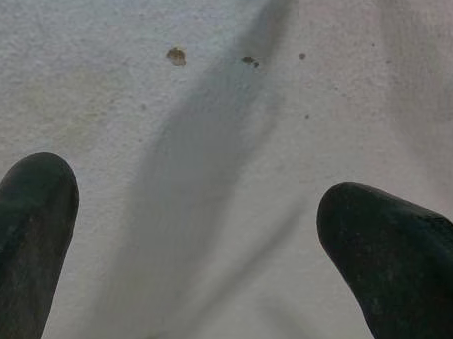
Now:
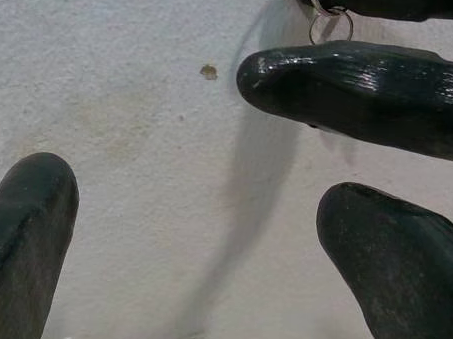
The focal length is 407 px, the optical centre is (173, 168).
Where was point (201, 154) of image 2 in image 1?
[164, 148]
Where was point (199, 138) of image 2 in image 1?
[163, 130]
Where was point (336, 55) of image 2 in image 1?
moved
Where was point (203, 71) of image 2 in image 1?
[170, 55]
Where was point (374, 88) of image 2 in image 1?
moved
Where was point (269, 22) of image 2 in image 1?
[247, 4]
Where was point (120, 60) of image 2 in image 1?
[74, 35]
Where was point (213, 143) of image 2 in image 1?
[178, 136]
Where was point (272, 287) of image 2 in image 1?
[235, 291]
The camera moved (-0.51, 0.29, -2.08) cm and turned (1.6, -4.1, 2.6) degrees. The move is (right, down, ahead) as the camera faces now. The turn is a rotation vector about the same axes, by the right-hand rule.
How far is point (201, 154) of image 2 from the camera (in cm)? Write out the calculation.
Same point in image 1: (164, 148)
Lens distortion: small
Corrected for the turn = (164, 148) rotated by (-1.6, 4.1, -2.6) degrees = (192, 159)
Disparity in x = 192 - 201 = -9 px, too small to triangulate
Estimated depth ~ 20.7 cm
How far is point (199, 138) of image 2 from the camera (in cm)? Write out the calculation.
Same point in image 1: (163, 130)
Lens distortion: small
Corrected for the turn = (163, 130) rotated by (-1.6, 4.1, -2.6) degrees = (191, 141)
Disparity in x = 191 - 199 = -8 px, too small to triangulate
Estimated depth ~ 20.2 cm
